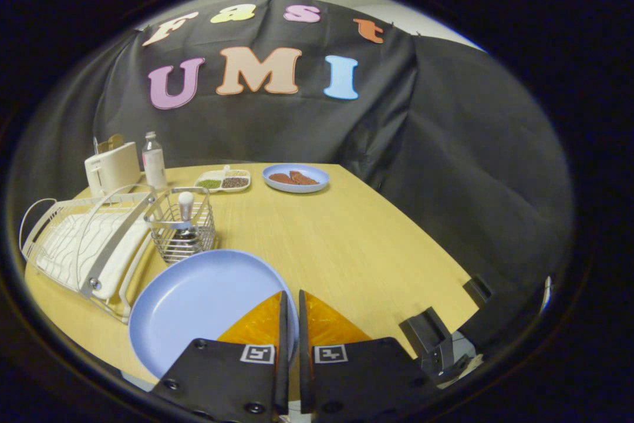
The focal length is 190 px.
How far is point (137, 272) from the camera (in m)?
0.21
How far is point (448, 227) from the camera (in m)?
0.69
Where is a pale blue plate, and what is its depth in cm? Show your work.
Location: (309, 171)
Edge pixels: (261, 175), (328, 182)
Size in the image = sqrt((328 - 261)^2 + (182 - 175)^2) = 67 px
Physical size: about 20.0 cm
Depth = focal length * physical size / size in the image = 190 * 20.0 / 67 = 56.7 cm
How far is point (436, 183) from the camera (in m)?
0.73
